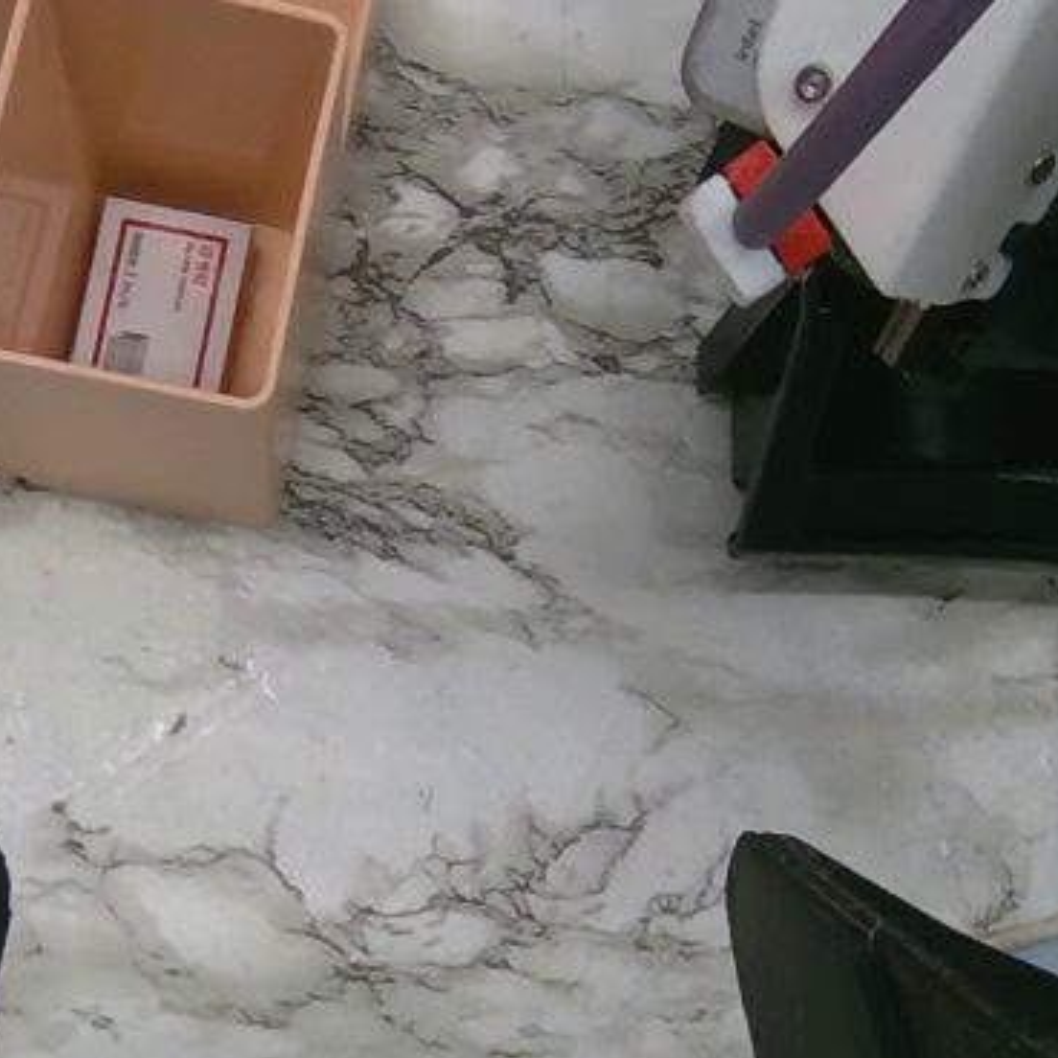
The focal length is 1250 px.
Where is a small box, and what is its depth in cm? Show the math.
Position in the image: (159, 317)
Edge pixels: (90, 279), (236, 310)
Size in the image = √((236 - 90)² + (310 - 279)²) = 149 px
True size ≈ 3.7 cm
Distance = focal length · true size / size in the image = 1250 · 3.7 / 149 = 31.0 cm
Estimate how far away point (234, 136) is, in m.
0.286
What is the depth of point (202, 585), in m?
0.318
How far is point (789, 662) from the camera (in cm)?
33.1
